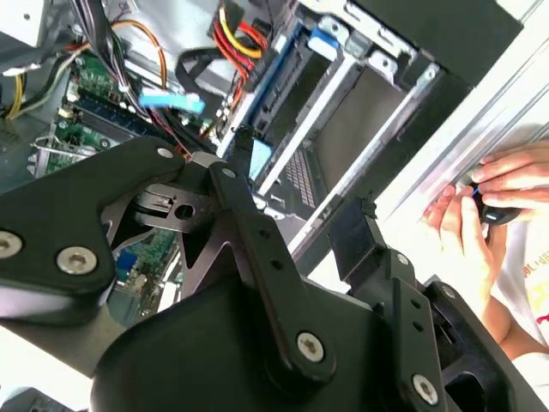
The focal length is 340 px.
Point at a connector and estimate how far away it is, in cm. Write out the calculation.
Location: (172, 102)
Edge pixels: (139, 96), (205, 105)
Apparent span = sqrt((205 - 139)**2 + (105 - 96)**2) = 67 px
True span ~ 3.3 cm
Depth = focal length * true span / apparent span = 340 * 3.3 / 67 = 16.7 cm
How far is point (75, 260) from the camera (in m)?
0.061
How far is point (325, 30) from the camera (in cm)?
18.3
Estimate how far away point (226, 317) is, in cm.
6.9
